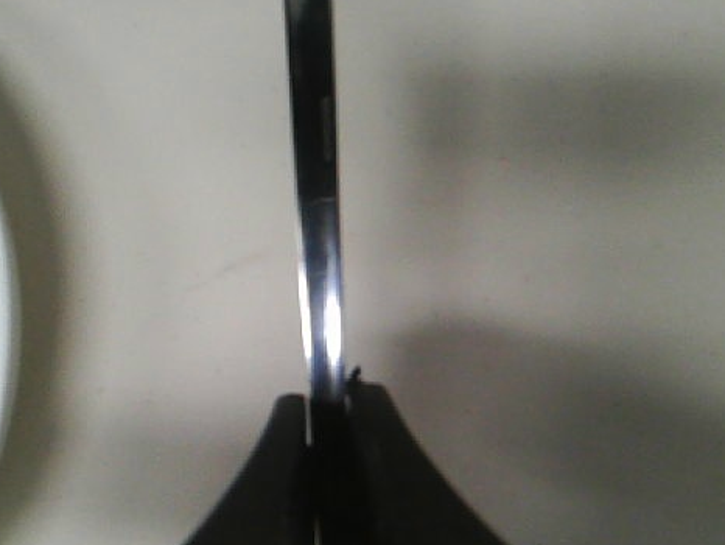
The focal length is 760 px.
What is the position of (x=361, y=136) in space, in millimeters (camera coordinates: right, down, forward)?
(0, -30, 168)

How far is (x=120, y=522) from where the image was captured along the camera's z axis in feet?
0.53

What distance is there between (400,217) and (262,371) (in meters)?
0.04

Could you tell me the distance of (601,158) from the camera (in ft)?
0.54

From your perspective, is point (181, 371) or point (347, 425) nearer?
point (347, 425)

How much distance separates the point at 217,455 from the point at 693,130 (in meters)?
0.12

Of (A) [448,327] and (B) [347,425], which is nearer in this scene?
(B) [347,425]

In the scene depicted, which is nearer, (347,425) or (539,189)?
(347,425)

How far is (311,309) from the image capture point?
4.15 inches

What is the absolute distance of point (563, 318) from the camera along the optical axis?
0.16m

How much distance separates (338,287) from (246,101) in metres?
0.08

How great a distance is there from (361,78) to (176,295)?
0.06 meters

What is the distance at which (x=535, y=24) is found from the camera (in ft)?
0.55

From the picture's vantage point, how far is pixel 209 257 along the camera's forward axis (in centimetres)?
16.7

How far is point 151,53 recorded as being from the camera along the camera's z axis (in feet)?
0.57

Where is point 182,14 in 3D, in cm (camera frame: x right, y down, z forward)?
(-4.1, -5.9, 17.3)

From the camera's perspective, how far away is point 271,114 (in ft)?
0.56

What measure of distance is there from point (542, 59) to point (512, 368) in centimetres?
6.7

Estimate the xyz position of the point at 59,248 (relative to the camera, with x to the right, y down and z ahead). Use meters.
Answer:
(-0.068, -0.005, 0.169)

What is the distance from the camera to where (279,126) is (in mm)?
170
